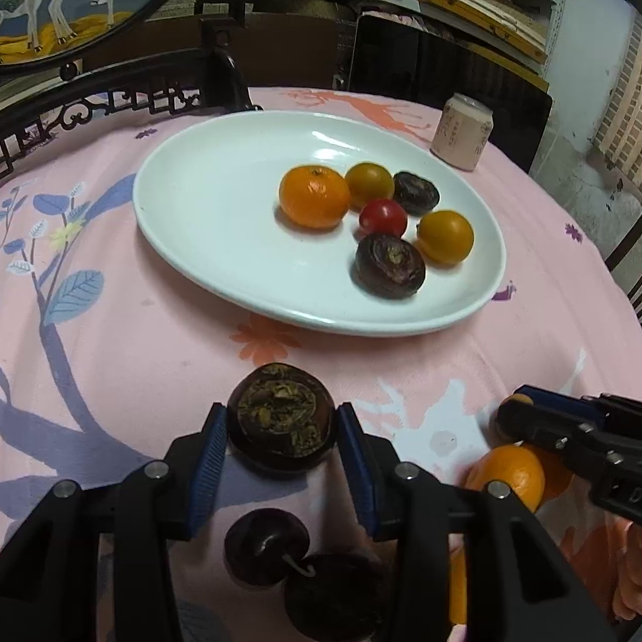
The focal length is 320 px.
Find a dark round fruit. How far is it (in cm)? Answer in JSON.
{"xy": [281, 417], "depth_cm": 10.7}
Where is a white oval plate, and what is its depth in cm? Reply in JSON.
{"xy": [202, 208], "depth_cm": 19.7}
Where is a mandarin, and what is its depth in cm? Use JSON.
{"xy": [313, 196], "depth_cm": 17.2}
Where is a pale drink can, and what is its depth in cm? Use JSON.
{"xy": [461, 132], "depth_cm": 27.5}
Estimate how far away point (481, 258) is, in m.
0.178
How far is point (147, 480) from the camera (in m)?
0.072
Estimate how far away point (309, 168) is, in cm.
17.6
